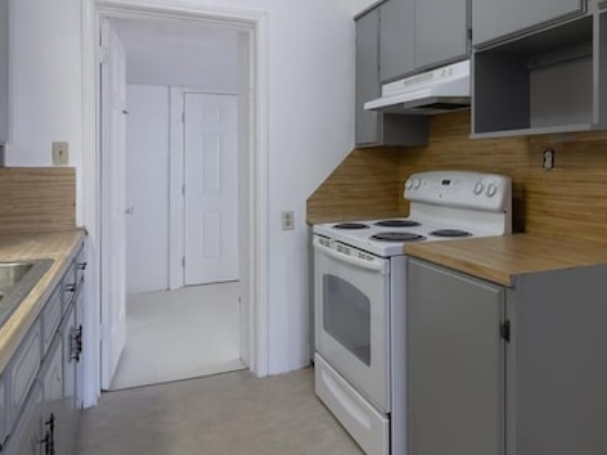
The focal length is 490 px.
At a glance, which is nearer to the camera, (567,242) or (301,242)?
(567,242)

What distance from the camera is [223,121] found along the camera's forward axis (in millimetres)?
5171

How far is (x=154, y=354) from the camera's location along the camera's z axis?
328 centimetres

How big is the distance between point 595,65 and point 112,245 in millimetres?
2490

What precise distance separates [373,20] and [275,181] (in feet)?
3.48

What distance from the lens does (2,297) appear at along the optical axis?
1.28 metres

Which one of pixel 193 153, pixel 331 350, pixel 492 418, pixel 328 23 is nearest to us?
pixel 492 418

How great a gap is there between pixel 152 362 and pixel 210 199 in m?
2.35

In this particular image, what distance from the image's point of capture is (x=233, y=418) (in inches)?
96.0

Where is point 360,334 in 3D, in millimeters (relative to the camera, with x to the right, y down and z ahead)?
(253, 459, 2131)

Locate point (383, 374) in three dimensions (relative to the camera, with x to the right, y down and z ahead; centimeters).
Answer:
(32, 57, 192)

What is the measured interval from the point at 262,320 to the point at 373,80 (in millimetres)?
1508

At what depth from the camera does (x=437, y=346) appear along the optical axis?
5.53ft

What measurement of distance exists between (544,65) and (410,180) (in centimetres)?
95

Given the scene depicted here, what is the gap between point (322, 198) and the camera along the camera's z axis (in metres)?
2.93

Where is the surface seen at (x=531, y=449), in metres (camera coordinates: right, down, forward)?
(0.65, 0.63, 1.40)

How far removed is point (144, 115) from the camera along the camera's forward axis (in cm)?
490

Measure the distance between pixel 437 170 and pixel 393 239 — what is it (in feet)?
2.42

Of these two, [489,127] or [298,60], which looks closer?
[489,127]

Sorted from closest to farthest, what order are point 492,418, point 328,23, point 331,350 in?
point 492,418
point 331,350
point 328,23

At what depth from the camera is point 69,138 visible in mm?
2449

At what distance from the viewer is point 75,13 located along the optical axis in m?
2.41

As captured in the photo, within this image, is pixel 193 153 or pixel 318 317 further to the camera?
pixel 193 153
